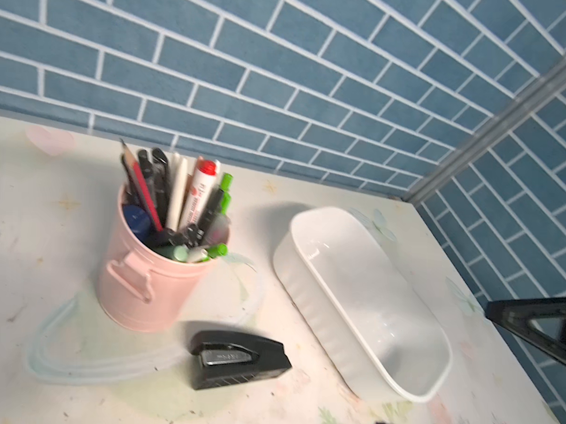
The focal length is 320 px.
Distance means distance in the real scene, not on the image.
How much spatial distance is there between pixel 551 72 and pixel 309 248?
0.56 m

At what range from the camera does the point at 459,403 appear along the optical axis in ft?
1.63

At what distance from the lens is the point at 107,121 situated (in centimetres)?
42.9

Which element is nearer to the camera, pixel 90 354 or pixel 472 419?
pixel 90 354

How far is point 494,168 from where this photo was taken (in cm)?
79.8

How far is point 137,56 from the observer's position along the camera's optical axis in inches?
15.40

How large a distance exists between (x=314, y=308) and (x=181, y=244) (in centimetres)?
23.2

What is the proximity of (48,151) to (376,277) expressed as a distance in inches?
19.71

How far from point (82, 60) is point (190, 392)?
381 mm

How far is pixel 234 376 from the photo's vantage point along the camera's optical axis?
0.28 m

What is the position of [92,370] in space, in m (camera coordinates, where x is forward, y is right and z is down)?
(0.232, -0.163, 0.127)

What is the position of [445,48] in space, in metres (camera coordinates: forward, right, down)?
(0.580, 0.239, -0.229)

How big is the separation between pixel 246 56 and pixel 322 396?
416 mm

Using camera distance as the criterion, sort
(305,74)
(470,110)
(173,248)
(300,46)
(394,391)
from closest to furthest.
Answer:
1. (173,248)
2. (394,391)
3. (300,46)
4. (305,74)
5. (470,110)

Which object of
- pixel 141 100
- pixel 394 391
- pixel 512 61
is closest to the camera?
pixel 394 391

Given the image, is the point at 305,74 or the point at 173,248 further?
the point at 305,74

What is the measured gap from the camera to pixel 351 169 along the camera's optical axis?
72.6cm

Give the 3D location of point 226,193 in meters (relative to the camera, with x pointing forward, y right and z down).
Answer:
(0.266, -0.050, -0.013)

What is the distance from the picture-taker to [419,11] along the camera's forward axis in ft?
1.68

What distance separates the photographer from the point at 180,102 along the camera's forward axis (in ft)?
1.50

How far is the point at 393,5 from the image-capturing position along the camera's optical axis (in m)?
0.49

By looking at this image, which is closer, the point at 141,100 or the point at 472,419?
the point at 141,100

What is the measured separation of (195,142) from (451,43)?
41.8 cm
